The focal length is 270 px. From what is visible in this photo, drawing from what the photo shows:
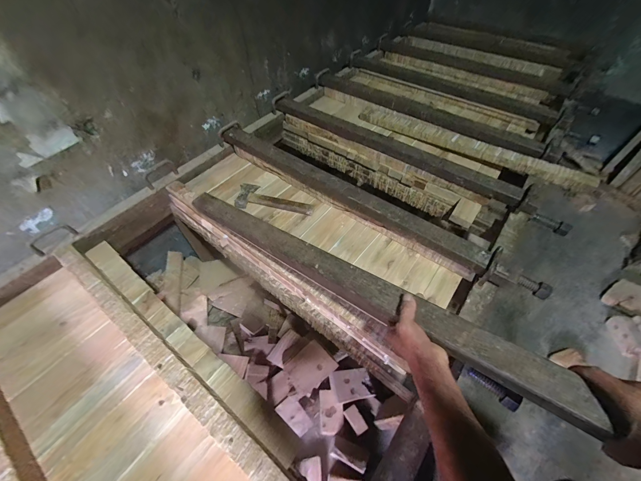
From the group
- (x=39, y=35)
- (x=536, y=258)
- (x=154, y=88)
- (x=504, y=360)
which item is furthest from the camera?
(x=536, y=258)

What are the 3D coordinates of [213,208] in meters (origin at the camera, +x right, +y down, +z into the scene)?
(-0.317, -0.093, 0.805)

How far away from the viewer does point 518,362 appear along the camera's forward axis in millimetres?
414

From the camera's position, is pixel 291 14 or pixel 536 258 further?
pixel 536 258

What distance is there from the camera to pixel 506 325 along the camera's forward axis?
1446 millimetres

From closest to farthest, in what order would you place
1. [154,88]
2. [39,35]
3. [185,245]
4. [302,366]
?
[39,35] < [154,88] < [302,366] < [185,245]

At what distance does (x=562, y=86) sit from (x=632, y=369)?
1400 mm

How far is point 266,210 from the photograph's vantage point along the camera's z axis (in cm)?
95.5

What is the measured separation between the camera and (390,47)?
1.677m

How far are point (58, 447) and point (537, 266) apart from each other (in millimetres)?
2108

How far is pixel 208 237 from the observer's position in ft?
3.238

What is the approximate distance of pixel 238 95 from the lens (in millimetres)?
1195

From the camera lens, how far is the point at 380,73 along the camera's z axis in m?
1.485

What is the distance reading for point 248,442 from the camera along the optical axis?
526mm

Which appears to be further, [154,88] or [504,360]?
[154,88]

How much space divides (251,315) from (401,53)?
1740 mm

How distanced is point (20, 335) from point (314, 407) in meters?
1.055

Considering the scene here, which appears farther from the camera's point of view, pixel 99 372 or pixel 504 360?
pixel 99 372

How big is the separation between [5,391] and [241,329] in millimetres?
739

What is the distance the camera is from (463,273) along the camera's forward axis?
2.546 ft

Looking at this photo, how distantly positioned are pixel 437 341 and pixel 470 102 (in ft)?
4.108

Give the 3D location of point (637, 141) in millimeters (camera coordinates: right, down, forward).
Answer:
(2204, -689, 1886)

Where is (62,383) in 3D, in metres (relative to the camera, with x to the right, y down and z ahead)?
(-0.634, 0.350, 0.667)
